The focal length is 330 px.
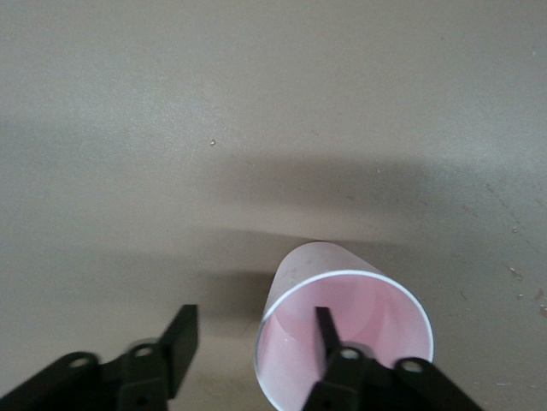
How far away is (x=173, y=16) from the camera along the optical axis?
19.2 cm

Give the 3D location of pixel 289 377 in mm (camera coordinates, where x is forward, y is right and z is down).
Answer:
(167, 7, 85)

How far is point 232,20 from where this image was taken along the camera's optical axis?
0.635 feet

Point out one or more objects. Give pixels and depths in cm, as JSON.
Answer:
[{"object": "pink cup", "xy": [299, 283], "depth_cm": 14.0}]

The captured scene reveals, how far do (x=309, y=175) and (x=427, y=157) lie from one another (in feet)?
0.250

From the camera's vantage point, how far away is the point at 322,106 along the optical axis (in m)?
0.203

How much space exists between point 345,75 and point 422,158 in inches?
2.81

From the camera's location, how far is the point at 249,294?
22.3cm

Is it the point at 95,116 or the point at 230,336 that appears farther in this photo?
the point at 230,336

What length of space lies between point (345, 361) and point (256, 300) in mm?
120

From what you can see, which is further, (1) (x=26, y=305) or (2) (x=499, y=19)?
(1) (x=26, y=305)

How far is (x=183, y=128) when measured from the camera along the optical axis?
0.203 m

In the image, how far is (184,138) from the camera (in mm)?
204

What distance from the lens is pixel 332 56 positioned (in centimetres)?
19.8

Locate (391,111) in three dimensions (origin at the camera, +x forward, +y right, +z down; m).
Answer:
(0.205, 0.071, -0.060)

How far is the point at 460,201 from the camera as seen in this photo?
21.5 centimetres

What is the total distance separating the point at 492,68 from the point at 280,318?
20.6 cm
